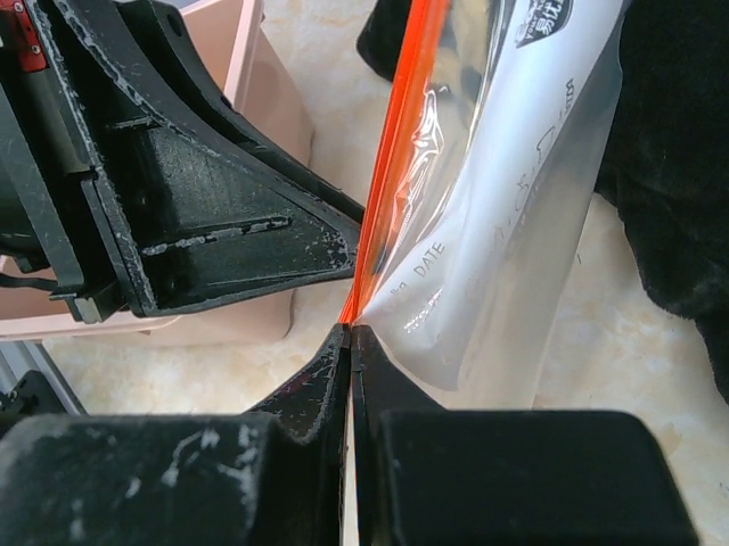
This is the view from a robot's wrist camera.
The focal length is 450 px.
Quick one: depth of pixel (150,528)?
~2.9 cm
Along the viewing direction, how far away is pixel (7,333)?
~32.2 cm
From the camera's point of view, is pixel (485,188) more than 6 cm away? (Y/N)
Y
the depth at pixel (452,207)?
~14.4 cm
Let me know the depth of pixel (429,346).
~14.6 cm
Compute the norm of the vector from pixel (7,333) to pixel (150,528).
~38.4 cm
